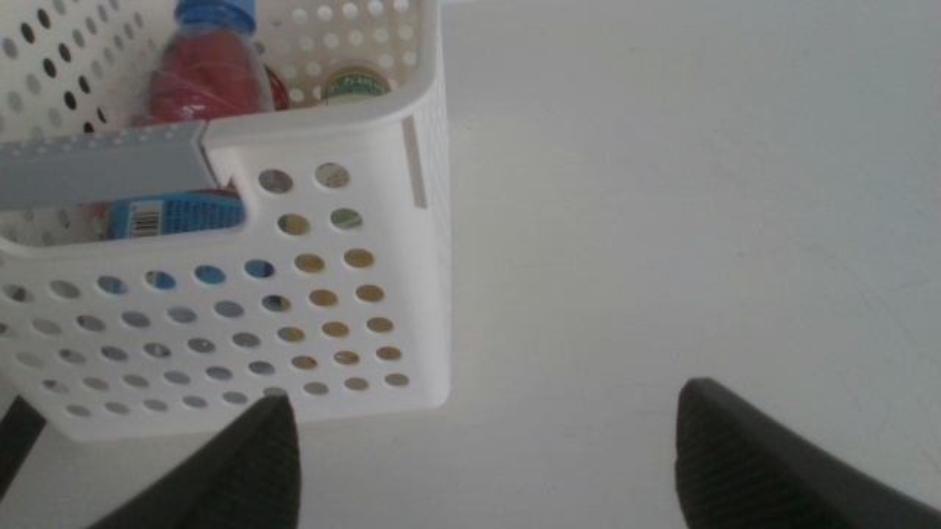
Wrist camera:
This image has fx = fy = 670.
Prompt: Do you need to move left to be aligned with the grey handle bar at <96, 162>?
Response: yes

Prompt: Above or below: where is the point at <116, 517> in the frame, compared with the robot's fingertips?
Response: The point at <116, 517> appears below the robot's fingertips in the frame.

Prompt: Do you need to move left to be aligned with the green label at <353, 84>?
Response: yes

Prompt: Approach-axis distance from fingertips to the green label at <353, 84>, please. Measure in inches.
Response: About 10.8 in along the axis.

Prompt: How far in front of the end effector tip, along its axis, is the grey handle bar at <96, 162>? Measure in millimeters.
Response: Around 73 mm to go.

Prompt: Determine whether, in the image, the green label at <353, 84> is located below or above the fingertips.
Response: In the image, the green label at <353, 84> is above the fingertips.

